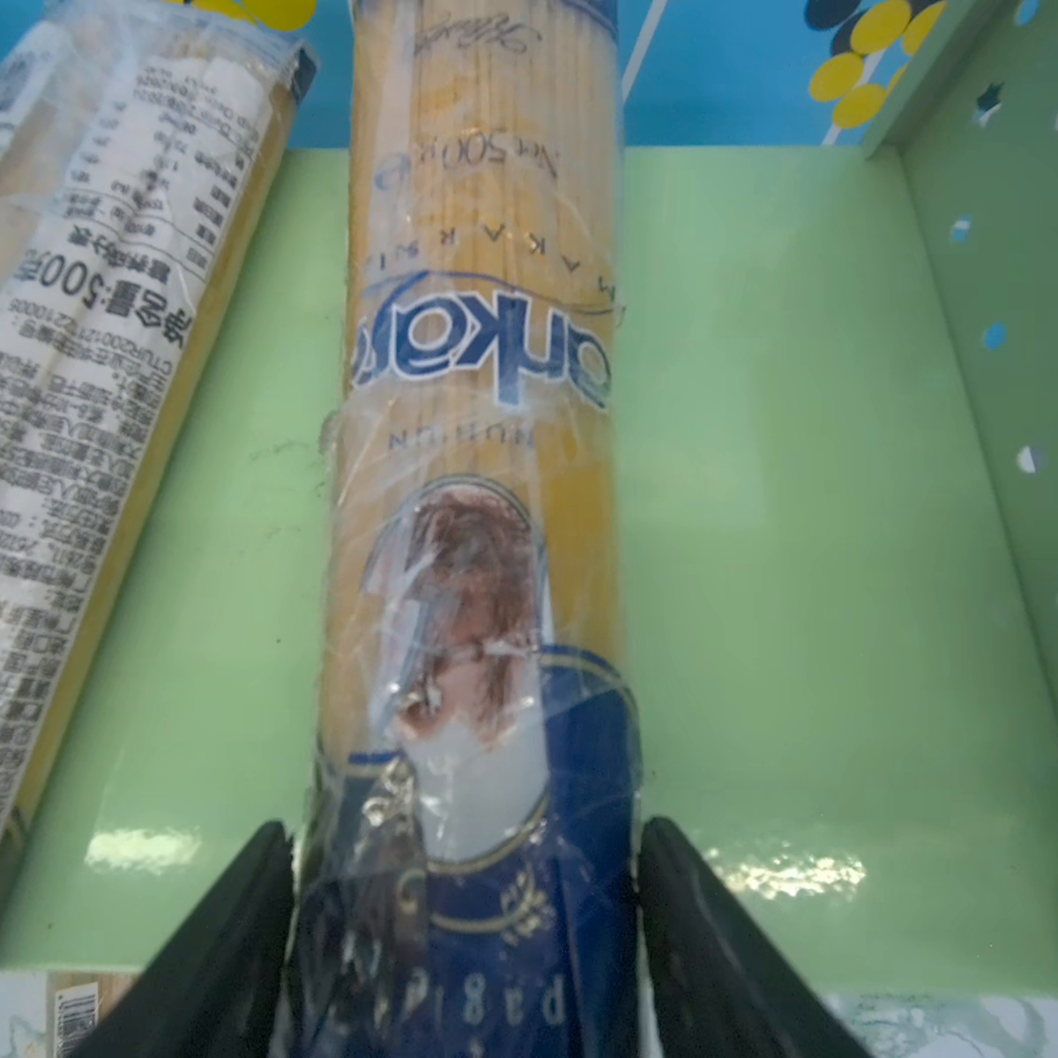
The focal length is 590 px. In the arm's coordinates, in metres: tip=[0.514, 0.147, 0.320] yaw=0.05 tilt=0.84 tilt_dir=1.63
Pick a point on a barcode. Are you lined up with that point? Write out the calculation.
Barcode: at (76, 1001)
Where the gripper would land if lowered straight down: (455, 849)
Offset right in the image ≈ -0.209 m
Offset up in the image ≈ -0.101 m
Image right, in the arm's axes = (cos(yaw), sin(yaw)) = (cos(0.05), sin(0.05)) = (0.999, 0.050)
Image up, in the arm's axes = (-sin(yaw), cos(yaw)) = (-0.050, 0.999)
Move = offset right × image right + offset up × image up = -0.209 × (0.999, 0.050) + (-0.101) × (-0.050, 0.999) = (-0.204, -0.111) m
Target = tip + move = (0.514, 0.147) + (-0.204, -0.111) = (0.310, 0.036) m
Length of the move = √((-0.204)² + (-0.111)²) = 0.232 m
Lined up (within 0.02 m)? 0.232 ≥ 0.02, so no
